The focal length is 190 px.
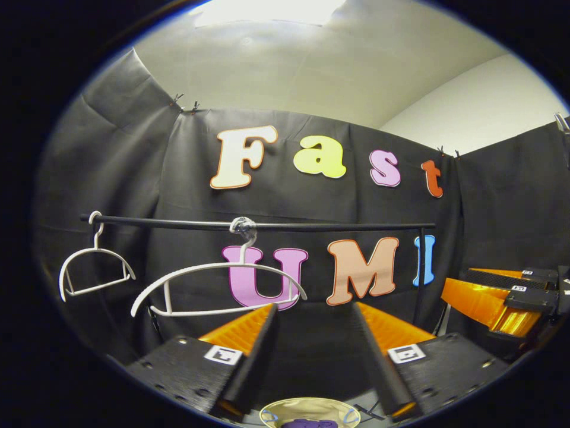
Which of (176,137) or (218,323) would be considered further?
(176,137)

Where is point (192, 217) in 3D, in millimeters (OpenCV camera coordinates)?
(-356, 12, 664)

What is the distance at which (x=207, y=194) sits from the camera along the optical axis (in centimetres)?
69.4

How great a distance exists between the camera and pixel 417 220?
2.413 feet

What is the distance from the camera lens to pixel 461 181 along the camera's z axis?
761 millimetres

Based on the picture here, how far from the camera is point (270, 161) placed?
736mm

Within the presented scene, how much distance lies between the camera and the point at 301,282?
0.632m

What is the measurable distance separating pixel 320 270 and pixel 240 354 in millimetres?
610

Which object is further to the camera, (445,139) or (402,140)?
(445,139)

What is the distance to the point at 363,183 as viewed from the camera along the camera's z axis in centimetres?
76.0

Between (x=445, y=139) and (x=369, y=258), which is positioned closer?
(x=369, y=258)

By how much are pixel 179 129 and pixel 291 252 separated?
0.843 meters

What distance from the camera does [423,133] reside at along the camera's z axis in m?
1.265

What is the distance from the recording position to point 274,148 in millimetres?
754

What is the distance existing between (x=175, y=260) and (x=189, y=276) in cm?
8.7

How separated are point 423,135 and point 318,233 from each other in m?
1.573

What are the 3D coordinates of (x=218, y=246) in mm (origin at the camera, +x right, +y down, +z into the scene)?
(-248, 131, 659)

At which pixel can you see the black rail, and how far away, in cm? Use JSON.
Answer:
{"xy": [293, 226], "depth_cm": 34.2}

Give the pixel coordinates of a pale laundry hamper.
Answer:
(309, 402)
